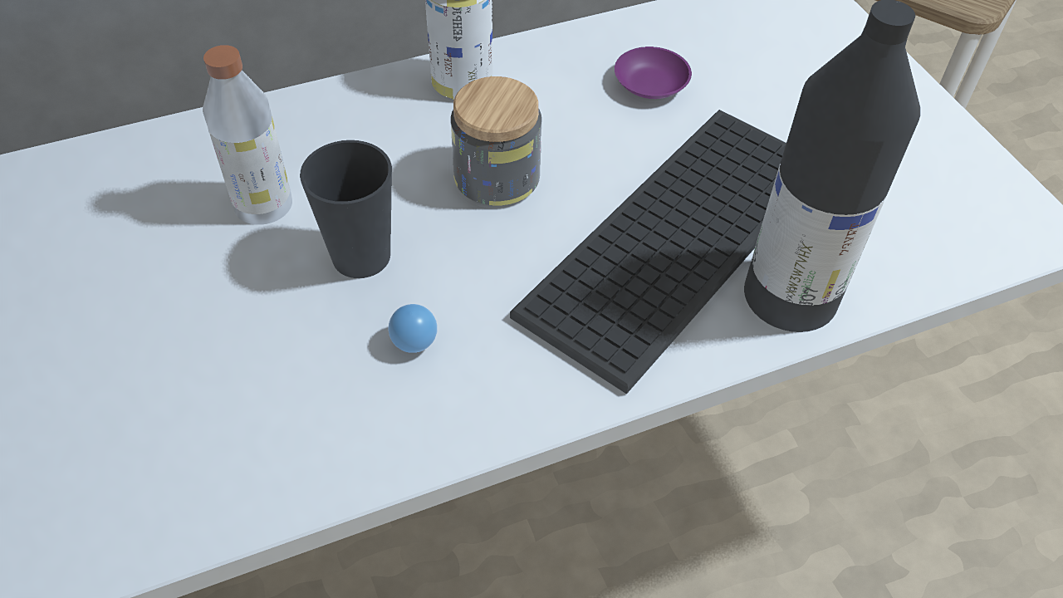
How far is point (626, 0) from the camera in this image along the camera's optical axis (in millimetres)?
1395

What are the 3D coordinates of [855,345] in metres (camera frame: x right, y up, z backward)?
(0.296, -0.043, -0.893)

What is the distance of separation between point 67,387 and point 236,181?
0.771 ft

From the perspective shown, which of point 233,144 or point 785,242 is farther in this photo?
point 233,144

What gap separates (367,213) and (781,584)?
2.876ft

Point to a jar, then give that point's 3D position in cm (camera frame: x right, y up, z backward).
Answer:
(496, 140), at (-3.3, 14.7, -91.0)

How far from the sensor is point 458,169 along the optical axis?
0.963m

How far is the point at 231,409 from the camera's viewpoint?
0.828m

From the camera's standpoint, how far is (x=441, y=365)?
0.860m

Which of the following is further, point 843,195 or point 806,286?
point 806,286

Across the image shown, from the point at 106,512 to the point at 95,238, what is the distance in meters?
0.300

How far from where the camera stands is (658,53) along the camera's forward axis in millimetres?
1113

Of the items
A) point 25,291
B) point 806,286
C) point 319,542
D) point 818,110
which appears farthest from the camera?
point 25,291

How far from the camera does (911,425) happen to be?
155.2 centimetres

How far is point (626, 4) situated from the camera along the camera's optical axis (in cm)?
140.0

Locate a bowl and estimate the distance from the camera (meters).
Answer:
(653, 72), 1.110 meters

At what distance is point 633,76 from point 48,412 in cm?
68.7

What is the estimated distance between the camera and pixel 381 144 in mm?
1034

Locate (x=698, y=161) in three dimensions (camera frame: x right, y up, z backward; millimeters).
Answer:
(171, 142, -1006)
